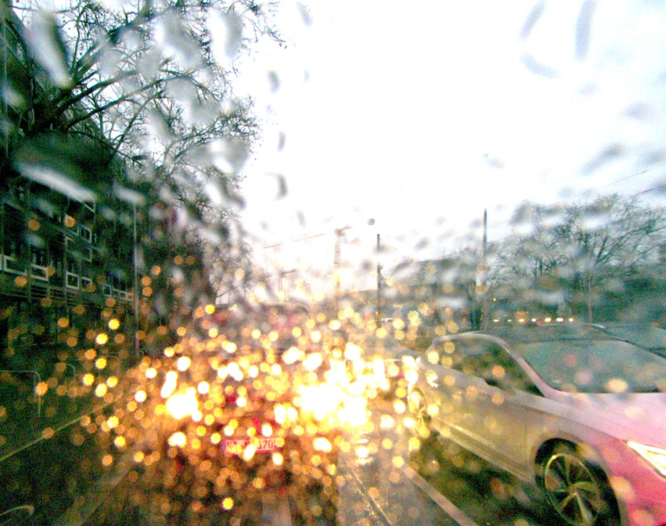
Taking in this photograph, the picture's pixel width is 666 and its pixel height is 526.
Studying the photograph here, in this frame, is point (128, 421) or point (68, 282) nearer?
point (128, 421)

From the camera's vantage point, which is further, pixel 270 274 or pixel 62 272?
pixel 270 274

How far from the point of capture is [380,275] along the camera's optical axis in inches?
1544

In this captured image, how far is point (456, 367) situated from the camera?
503cm

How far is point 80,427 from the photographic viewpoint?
253 inches

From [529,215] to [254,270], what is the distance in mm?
43389

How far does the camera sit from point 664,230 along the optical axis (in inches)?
2593

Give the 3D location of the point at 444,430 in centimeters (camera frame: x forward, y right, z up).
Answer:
(476, 125, -194)

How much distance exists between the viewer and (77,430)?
20.6 ft

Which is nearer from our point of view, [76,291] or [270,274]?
[76,291]

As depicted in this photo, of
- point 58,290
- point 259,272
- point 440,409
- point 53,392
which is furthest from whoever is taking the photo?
point 259,272

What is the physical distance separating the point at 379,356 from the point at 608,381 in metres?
5.44

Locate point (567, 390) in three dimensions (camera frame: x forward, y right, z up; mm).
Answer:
(4703, 2443, -1402)

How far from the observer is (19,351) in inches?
832

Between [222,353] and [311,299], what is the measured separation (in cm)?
6348

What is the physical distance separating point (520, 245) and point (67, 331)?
186ft

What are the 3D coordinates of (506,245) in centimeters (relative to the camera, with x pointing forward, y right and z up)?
(6560, 2397, 171)

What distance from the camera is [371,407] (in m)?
9.52

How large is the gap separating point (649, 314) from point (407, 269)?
106 ft

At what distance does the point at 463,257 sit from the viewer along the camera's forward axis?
72857 mm

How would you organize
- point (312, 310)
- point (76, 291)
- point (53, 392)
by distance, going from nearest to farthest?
1. point (53, 392)
2. point (76, 291)
3. point (312, 310)

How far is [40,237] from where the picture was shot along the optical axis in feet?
81.8

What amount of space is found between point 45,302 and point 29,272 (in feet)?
15.2
